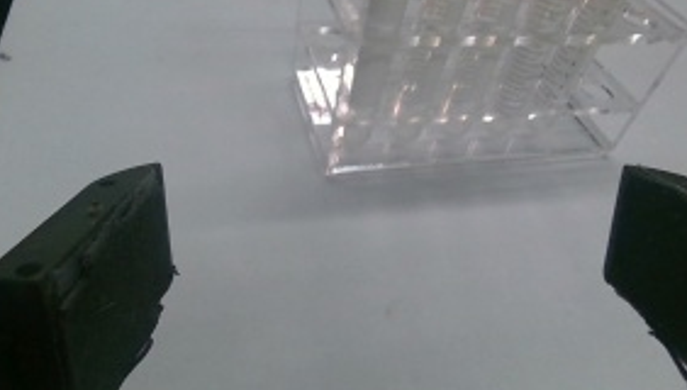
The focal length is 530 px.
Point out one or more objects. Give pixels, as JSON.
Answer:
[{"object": "clear rack", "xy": [598, 120]}]

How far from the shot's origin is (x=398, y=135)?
23.3 cm

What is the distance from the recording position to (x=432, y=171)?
0.813 ft

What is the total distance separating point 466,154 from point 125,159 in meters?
0.156

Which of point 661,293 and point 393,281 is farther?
point 393,281

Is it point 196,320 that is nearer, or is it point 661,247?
point 661,247

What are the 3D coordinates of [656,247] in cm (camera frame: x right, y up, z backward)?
(5.0, -0.8, -8.5)

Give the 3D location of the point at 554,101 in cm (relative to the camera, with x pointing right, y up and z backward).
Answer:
(9.6, 4.3, -24.2)

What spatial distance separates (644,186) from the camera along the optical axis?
87mm

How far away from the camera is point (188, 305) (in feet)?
0.597

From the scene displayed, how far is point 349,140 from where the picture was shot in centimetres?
22.7

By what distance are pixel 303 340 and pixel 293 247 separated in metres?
0.039

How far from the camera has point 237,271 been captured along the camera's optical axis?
19.5 cm

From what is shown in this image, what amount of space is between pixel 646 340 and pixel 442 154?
112mm

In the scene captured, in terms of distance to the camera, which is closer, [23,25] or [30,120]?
[30,120]

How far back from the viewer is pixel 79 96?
0.815 feet

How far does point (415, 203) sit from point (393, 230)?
20mm

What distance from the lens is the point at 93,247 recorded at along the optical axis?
2.69 inches
